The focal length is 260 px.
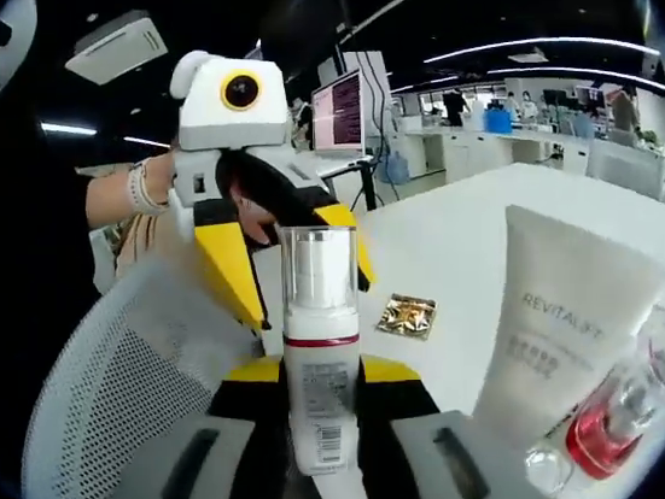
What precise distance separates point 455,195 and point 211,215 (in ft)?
2.190

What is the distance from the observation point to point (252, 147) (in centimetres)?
16.6

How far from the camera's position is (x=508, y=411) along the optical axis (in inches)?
2.58

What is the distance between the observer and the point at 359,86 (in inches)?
21.19

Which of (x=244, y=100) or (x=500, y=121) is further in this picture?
(x=500, y=121)

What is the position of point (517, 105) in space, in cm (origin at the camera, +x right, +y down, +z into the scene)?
(387.6, -295.4, 359.7)

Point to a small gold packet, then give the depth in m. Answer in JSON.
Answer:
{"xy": [408, 315], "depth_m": 0.291}

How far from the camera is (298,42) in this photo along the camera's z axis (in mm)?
510

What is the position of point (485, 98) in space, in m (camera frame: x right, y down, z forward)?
(3.367, -3.256, 4.058)

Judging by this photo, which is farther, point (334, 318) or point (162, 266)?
point (162, 266)

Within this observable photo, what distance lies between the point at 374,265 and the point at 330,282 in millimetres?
337

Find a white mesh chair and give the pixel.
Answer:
[123,364]

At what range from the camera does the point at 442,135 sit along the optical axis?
2691mm

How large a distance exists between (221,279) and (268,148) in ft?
0.377

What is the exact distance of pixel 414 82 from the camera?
178.85 inches

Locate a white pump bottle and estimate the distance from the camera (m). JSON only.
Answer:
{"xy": [320, 420], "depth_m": 0.082}

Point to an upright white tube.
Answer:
[558, 329]

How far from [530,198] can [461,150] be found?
8.020 ft

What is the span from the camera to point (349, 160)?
2.000 ft

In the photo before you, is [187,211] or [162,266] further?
[162,266]

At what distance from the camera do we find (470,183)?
698 mm
